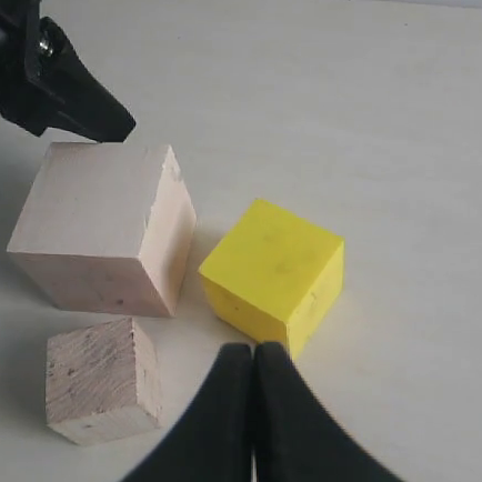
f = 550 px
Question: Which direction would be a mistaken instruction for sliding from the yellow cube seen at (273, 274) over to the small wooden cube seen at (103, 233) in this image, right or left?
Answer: right

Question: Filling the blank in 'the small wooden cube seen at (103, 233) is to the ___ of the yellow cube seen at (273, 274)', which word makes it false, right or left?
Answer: right

